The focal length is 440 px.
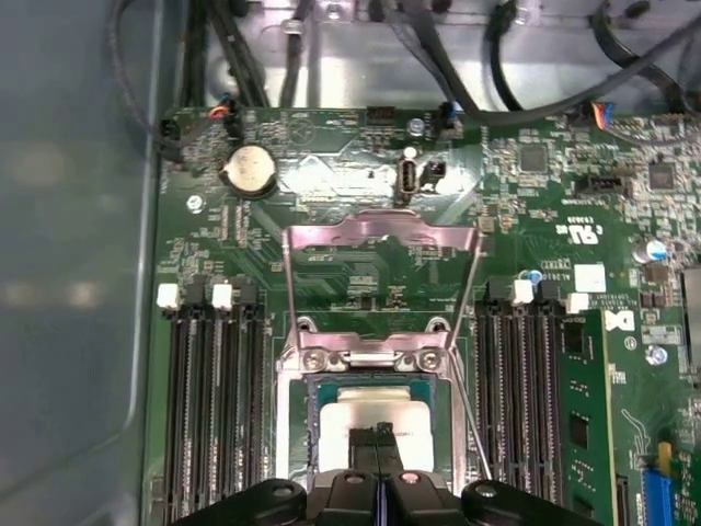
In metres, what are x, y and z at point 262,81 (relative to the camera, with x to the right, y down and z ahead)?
(-0.042, -0.090, 0.209)

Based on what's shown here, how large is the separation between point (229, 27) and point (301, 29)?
3.4 centimetres

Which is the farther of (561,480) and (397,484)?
(561,480)

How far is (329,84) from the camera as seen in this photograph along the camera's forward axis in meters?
0.209

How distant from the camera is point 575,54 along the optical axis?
21.2 centimetres

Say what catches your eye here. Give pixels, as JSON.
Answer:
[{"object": "cpu cover", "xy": [378, 231]}]

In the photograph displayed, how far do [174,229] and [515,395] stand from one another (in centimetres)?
15.6

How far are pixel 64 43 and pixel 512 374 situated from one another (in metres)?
0.191

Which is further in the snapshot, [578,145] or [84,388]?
[578,145]

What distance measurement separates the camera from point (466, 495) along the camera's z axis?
0.103m

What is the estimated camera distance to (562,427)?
171 millimetres

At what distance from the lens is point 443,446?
0.173 m

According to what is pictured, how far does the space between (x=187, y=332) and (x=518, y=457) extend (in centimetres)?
14.1

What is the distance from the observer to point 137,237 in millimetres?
172

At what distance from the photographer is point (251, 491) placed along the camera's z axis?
3.84 inches

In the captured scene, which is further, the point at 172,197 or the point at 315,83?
the point at 315,83

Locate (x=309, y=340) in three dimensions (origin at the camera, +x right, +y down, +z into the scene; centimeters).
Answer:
(-1.6, 2.9, 17.6)

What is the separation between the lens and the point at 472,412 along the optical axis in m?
0.175
